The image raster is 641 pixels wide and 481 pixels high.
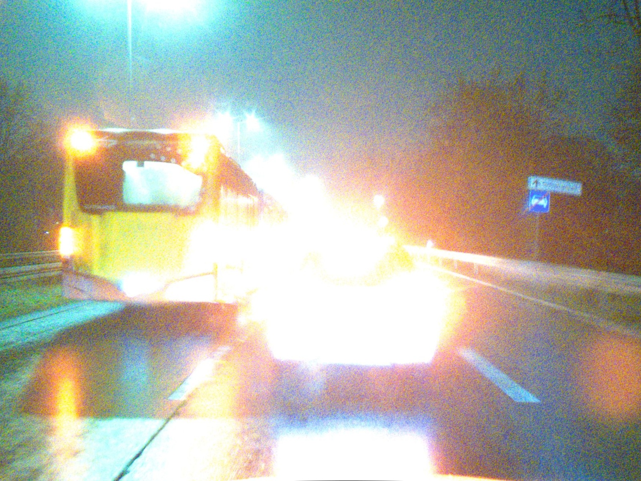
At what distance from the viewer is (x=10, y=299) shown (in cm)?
1325

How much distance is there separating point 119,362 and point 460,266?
2352 cm

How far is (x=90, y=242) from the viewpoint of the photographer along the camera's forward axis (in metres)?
10.5

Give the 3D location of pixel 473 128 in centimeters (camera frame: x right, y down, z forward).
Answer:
(765, -531, 3200)

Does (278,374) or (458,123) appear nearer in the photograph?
(278,374)

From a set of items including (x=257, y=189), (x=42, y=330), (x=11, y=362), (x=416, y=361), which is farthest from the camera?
(x=257, y=189)

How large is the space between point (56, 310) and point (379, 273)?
8461 mm

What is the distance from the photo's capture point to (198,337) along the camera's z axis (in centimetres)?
985

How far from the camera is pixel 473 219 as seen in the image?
139ft

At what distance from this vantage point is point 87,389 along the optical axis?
1044cm

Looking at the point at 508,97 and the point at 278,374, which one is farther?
the point at 508,97

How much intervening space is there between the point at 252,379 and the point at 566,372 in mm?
3613

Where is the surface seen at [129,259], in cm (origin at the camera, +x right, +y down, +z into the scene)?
(-306, 29, 1049)

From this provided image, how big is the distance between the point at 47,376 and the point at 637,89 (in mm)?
23430

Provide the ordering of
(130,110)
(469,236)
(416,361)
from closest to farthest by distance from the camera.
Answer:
1. (416,361)
2. (130,110)
3. (469,236)

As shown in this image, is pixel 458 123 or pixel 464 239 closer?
pixel 458 123

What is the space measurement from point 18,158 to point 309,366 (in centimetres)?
6910

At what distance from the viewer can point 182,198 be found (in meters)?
10.5

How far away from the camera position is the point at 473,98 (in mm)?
31934

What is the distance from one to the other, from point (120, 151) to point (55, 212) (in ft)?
4.49

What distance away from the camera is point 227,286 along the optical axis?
11.4 meters

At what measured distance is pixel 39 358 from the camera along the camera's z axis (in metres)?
8.01

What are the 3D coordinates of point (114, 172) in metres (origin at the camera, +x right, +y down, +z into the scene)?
(-3.29, -1.03, 10.47)
